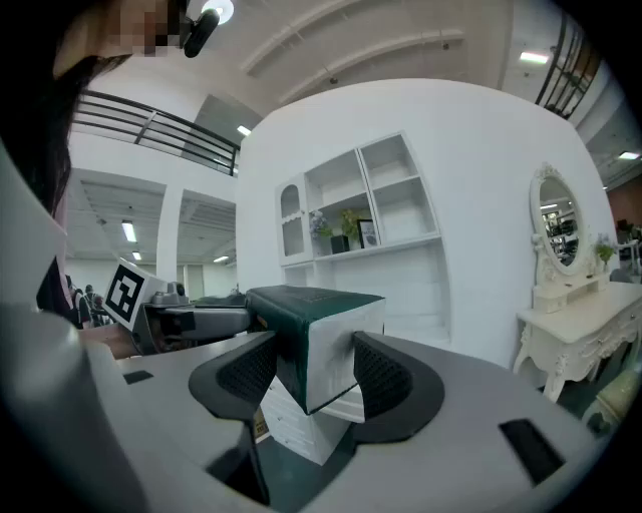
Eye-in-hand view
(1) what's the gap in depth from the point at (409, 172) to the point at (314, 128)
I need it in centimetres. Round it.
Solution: Along the optical axis, the point at (314, 128) is offset behind the point at (409, 172) by 54 centimeters.
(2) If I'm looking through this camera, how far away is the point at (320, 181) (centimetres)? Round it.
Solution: The range from the camera to the point at (320, 181) is 115 centimeters.
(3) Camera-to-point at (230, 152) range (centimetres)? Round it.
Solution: The camera is separated from the point at (230, 152) by 231 centimeters.
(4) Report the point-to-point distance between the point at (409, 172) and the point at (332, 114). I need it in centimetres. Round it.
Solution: The distance of the point at (409, 172) from the point at (332, 114) is about 115 centimeters.
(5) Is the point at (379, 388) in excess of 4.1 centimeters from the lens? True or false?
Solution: true
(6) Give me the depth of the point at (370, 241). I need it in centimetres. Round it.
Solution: The point at (370, 241) is at a depth of 92 centimeters.
